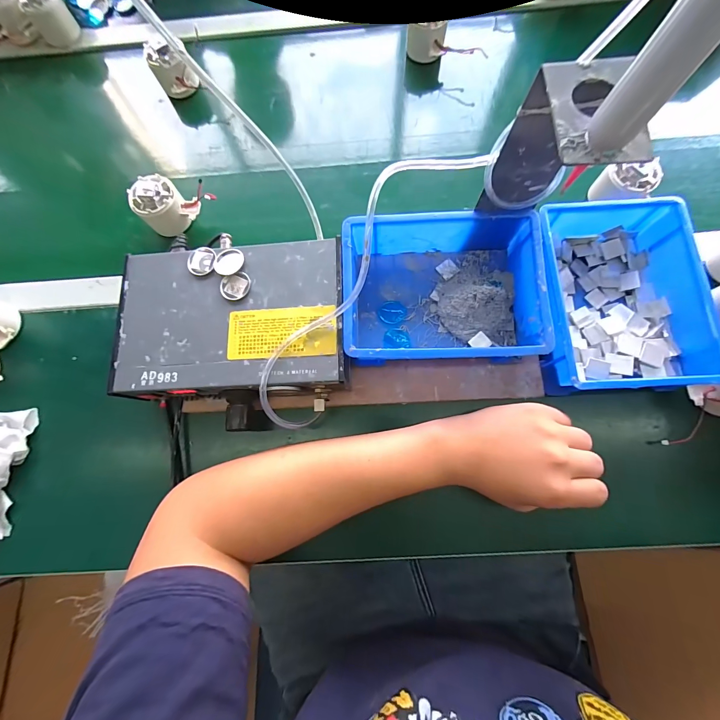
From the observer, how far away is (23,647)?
0.709 meters

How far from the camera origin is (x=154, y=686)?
0.199m

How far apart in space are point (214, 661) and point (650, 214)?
563 mm

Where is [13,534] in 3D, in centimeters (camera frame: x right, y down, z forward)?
(-37.6, 19.0, 36.5)

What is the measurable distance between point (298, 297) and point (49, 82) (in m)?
0.705

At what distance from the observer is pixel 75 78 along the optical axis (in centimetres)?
58.3

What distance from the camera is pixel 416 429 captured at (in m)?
0.323

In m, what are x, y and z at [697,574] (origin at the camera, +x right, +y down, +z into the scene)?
(0.428, 0.272, 0.426)

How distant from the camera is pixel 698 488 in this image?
16.93 inches

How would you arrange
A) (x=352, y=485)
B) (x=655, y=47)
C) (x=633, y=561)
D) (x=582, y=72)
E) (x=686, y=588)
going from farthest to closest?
(x=633, y=561)
(x=686, y=588)
(x=352, y=485)
(x=582, y=72)
(x=655, y=47)

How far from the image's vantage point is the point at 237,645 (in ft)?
0.791

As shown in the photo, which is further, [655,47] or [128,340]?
[128,340]

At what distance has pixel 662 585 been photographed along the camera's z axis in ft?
1.457

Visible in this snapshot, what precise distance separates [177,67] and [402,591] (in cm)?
77.0

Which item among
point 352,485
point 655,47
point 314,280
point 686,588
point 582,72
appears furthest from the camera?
point 686,588

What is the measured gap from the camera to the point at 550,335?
1.024 ft

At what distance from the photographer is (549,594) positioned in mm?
456

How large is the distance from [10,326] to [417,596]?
23.77 inches

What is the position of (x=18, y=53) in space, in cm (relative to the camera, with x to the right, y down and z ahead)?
(-53.3, -48.0, 52.5)

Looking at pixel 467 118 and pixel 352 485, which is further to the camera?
pixel 467 118

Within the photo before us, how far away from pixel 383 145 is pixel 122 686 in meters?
0.583

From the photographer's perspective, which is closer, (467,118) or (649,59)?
(649,59)

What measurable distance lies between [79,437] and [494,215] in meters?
0.562
